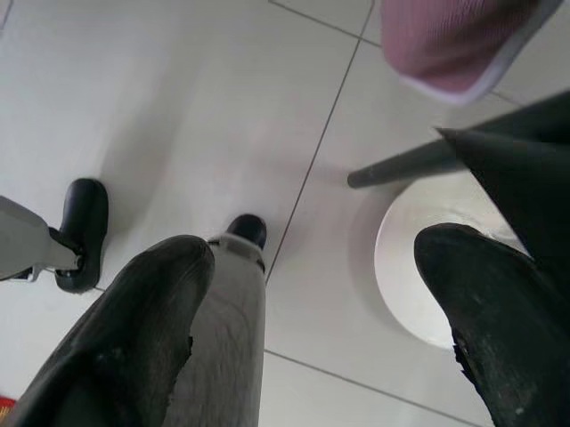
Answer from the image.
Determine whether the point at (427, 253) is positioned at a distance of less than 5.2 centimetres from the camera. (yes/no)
no
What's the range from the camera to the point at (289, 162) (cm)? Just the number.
62.6
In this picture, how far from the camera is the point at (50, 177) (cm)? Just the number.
61.2
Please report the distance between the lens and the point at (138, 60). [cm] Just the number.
60.6
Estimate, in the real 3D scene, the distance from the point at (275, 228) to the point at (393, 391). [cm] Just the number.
36.7
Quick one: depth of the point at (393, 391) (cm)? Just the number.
65.1
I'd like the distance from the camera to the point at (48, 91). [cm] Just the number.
60.5
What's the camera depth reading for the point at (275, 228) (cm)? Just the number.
63.2
